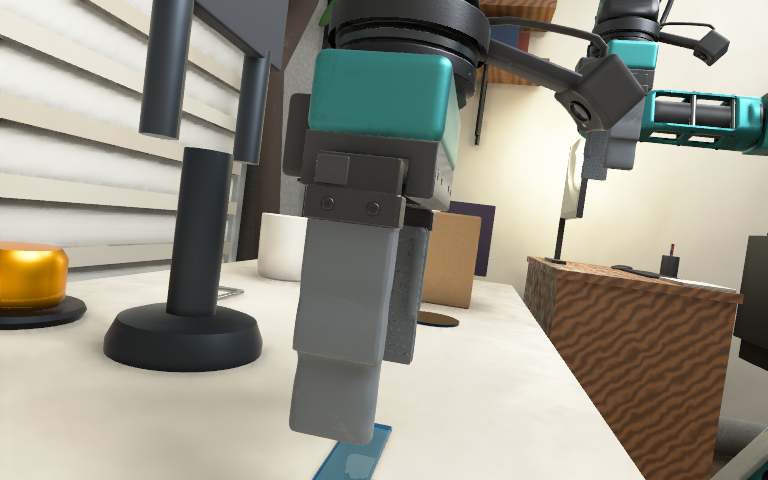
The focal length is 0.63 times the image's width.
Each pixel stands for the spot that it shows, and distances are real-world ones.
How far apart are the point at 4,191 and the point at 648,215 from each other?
275.3 centimetres

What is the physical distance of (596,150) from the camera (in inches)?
23.72

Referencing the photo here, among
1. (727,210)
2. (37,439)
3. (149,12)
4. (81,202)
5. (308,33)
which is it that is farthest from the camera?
(727,210)

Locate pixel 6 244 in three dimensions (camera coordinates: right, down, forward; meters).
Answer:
(-0.281, 0.003, 0.363)

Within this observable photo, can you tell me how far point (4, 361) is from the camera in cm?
28.0

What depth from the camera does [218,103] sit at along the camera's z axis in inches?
49.09

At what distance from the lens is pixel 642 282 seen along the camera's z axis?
1602 mm

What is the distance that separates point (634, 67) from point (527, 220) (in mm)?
2303

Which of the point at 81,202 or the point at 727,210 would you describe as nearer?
the point at 81,202

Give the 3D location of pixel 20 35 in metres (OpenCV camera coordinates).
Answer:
(-0.514, -0.289, 0.690)

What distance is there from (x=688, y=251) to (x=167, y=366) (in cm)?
288.6

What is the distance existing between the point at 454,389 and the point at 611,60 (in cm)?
22.4

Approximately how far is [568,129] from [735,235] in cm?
101.7

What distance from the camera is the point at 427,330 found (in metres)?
0.509

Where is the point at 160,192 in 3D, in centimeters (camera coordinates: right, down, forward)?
(-49.0, -10.4, 106.9)

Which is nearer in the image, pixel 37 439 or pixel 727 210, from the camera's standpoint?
pixel 37 439

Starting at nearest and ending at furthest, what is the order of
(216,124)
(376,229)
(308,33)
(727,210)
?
(376,229), (216,124), (308,33), (727,210)

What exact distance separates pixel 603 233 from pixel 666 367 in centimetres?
119.1

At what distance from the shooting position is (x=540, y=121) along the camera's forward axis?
2720mm

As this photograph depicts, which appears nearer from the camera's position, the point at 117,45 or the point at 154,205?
the point at 117,45

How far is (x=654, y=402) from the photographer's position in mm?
1610

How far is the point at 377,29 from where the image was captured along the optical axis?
0.186 metres

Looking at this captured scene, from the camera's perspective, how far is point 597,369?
1.641m
